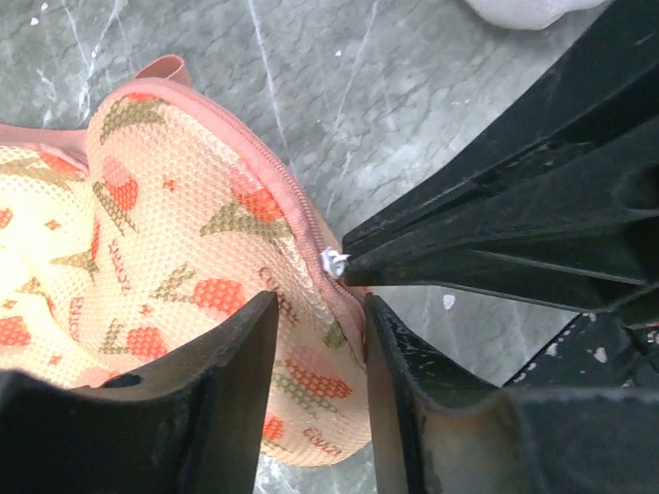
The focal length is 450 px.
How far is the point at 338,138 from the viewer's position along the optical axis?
29.1 cm

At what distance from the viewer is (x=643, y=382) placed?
0.324m

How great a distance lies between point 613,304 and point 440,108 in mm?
213

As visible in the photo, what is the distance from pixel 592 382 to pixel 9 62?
1.422 feet

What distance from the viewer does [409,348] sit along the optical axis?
9.4 centimetres

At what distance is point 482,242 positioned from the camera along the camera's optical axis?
4.36 inches

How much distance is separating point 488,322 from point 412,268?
20.9cm

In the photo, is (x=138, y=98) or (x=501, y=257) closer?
(x=501, y=257)

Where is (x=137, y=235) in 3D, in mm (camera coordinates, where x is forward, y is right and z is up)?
(163, -70, 4)

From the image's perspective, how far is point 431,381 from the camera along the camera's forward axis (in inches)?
2.99

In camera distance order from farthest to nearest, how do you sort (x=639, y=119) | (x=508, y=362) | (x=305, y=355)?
(x=508, y=362)
(x=305, y=355)
(x=639, y=119)

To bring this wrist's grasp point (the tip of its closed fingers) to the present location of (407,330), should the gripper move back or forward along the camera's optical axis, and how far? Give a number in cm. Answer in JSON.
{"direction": "back", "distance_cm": 4.3}

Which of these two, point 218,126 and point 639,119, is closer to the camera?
point 639,119

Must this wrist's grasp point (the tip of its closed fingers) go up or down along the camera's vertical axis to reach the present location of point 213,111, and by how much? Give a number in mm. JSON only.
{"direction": "up", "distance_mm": 58}

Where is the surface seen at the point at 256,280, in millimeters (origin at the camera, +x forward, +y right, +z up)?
(141, -23, -11)

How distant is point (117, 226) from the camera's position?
0.557ft

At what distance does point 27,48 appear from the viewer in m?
0.257

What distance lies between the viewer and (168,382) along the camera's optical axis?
74mm

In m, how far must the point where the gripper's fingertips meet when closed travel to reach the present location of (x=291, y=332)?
0.016

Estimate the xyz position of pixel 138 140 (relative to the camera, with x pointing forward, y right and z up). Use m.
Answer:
(0.148, -0.063, 0.035)

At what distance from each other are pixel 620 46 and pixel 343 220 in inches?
8.34

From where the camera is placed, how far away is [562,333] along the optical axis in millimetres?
318

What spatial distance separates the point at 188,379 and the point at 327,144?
0.233 metres

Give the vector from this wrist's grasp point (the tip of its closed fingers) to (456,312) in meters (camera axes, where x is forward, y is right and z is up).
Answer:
(0.153, 0.090, -0.026)

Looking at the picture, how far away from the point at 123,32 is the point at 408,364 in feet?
0.901

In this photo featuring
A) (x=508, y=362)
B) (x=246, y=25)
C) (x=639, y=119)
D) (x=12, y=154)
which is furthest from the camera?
(x=508, y=362)

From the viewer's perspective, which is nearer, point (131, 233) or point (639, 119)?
point (639, 119)
